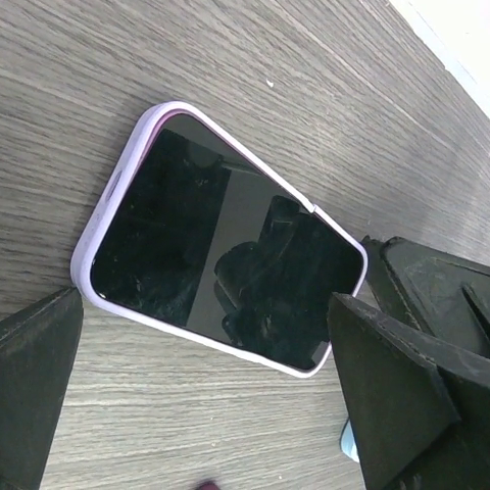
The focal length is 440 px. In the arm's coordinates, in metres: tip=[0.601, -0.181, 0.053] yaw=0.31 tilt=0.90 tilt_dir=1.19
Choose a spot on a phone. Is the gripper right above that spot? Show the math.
Phone: pixel (211, 257)
Spot straight below the gripper: (171, 287)
Gap right in the image ≈ 0.019 m
Gap up in the image ≈ 0.009 m
Image right, in the arm's axes = (cos(yaw), sin(yaw)) = (cos(0.31), sin(0.31)) = (0.952, 0.305)
Image up, in the arm's axes = (-sin(yaw), cos(yaw)) = (-0.305, 0.952)
Move = gap right · image right + gap up · image up = 0.019 · (0.952, 0.305) + 0.009 · (-0.305, 0.952) = (0.015, 0.014) m
New position = tip + move = (0.601, -0.181) + (0.015, 0.014) = (0.616, -0.167) m
Distance to move = √(0.015² + 0.014²) = 0.021 m
Lined up (within 0.02 m)? 0.021 ≥ 0.02, so no
